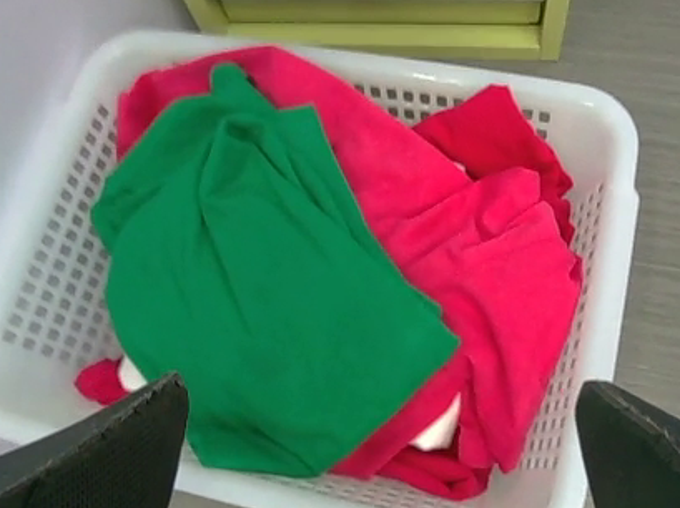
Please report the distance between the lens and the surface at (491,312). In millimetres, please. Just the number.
340
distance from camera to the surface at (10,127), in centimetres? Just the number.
40.9
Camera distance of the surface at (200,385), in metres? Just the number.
0.382
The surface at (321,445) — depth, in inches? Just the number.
13.5
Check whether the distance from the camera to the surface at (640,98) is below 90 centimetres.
Yes.
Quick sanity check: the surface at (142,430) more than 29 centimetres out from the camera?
No.
